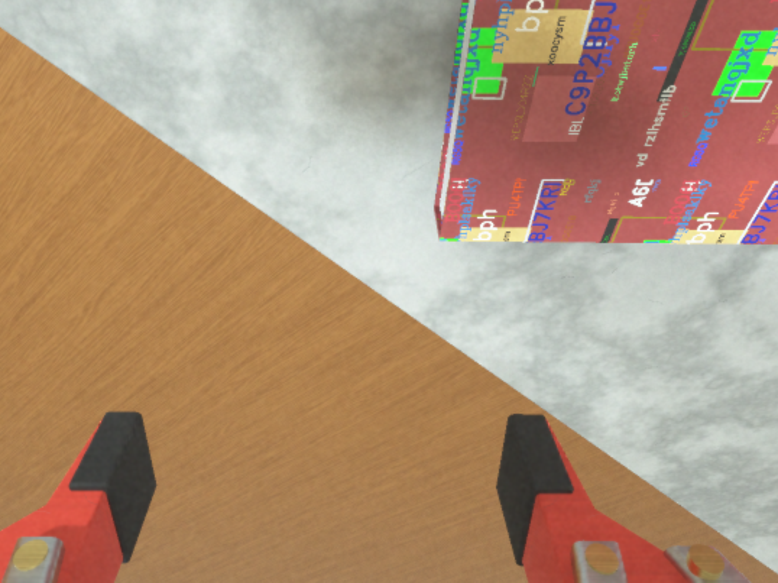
closest to end effector among the surface at (498, 44) and the surface at (735, 277):
surface at (498, 44)
